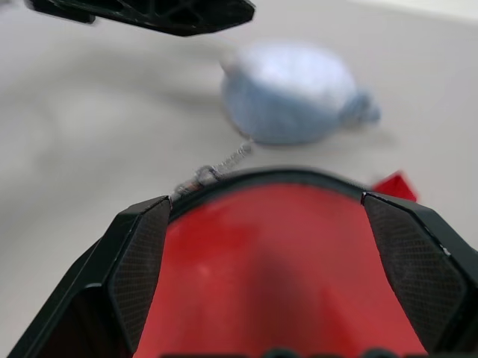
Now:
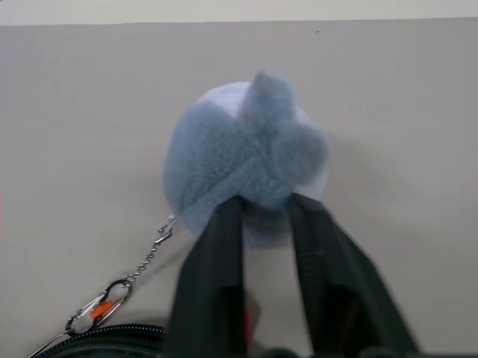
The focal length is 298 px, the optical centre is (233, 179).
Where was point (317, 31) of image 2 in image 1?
out of view
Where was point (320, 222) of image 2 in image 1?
on the gripper
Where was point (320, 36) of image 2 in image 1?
out of view
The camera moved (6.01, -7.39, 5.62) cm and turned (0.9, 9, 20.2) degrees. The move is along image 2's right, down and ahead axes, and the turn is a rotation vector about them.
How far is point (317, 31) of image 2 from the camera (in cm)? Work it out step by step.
Match in image 1: out of view, so can't triangulate
Estimated depth ≈ 26.9 cm
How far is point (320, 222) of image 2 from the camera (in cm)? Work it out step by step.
Match in image 1: it moves with the camera, so can't triangulate
Estimated depth ≈ 7.8 cm
